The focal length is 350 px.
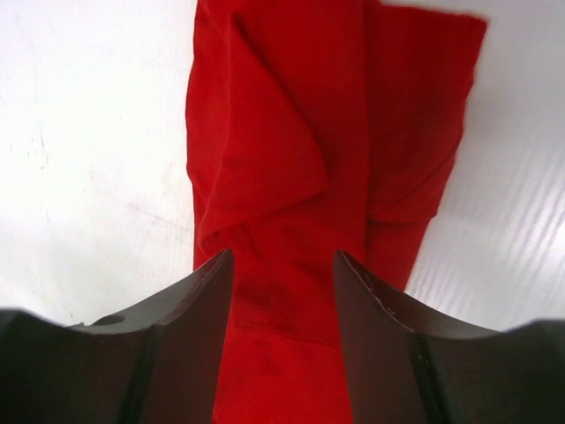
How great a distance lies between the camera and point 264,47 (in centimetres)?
16.0

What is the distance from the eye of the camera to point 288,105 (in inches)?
6.43

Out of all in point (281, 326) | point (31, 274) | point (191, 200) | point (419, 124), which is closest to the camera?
point (419, 124)

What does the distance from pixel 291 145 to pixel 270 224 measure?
49 millimetres

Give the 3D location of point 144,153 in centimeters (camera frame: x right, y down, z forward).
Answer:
(-11.2, -5.1, 27.7)

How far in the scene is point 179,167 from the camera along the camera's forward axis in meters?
0.26

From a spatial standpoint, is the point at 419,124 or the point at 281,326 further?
the point at 281,326

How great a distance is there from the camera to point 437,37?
0.15m

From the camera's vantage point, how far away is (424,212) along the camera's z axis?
17.1cm

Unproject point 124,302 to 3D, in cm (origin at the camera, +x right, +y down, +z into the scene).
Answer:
(-16.2, 8.7, 34.8)

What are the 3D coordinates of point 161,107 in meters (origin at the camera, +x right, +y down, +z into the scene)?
(-0.092, -0.082, 0.256)

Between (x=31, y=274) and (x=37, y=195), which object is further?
(x=31, y=274)

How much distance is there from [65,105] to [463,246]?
34.8cm

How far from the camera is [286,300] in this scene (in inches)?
8.13

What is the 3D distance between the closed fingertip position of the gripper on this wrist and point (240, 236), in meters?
0.06

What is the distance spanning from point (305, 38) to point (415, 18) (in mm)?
48

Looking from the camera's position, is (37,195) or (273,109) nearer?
(273,109)

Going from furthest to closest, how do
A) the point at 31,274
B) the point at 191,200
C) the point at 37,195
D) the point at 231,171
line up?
1. the point at 31,274
2. the point at 37,195
3. the point at 191,200
4. the point at 231,171

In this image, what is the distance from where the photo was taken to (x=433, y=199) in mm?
168

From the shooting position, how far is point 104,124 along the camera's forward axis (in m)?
0.29

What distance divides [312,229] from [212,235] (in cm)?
6.1

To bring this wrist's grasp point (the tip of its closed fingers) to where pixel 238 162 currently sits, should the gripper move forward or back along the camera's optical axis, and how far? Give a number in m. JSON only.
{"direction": "forward", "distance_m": 0.030}

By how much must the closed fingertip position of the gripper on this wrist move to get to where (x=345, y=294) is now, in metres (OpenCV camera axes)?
(0.023, 0.010, -0.028)

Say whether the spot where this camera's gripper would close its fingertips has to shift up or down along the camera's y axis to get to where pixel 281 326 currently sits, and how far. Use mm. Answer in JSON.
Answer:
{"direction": "down", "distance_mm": 49}

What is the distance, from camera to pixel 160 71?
249 mm

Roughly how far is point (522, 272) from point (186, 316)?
16.3 centimetres

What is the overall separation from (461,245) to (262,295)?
0.12 m
